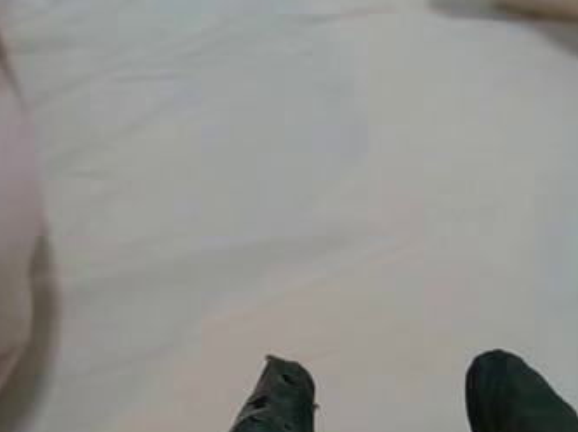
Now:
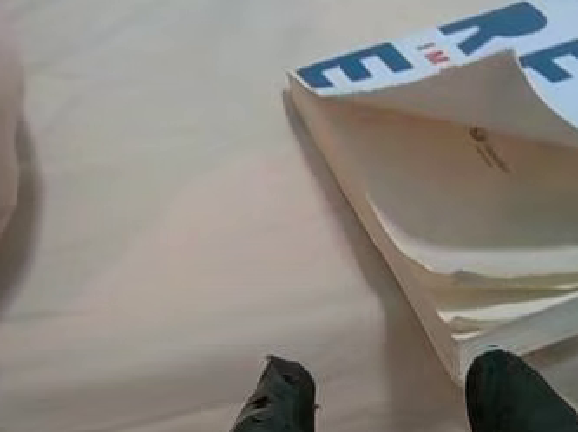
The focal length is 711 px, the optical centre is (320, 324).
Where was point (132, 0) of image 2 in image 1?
[159, 89]
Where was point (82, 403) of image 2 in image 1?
out of view
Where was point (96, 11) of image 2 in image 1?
[120, 100]
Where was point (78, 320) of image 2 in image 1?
out of view
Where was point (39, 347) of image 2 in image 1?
out of view
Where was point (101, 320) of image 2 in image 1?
out of view
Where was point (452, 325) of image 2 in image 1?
out of view
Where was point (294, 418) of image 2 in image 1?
on the gripper
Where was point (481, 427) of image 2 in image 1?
on the gripper
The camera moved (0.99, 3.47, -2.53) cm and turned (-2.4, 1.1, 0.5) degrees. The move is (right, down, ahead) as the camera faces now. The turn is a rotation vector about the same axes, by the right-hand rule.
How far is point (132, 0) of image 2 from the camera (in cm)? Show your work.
Same point in image 1: (159, 89)
Lens distortion: small
Corrected for the turn = (159, 89) rotated by (2.4, -1.1, -0.5) degrees = (140, 56)
Disparity in y = 56 - 0 = 56 px
Pixels from centre = 56 - 324 = -268 px
Depth = (focal length × move down - pixels from centre × move ahead) / disparity = (711 × 3.47 - (-268) × (-2.53)) / 56 = (2467.17 - 678.04) / 56 = 1789.13 / 56 = 31.9 cm
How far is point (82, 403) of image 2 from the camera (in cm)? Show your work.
Same point in image 1: out of view, so can't triangulate
Depth ≈ 23.4 cm
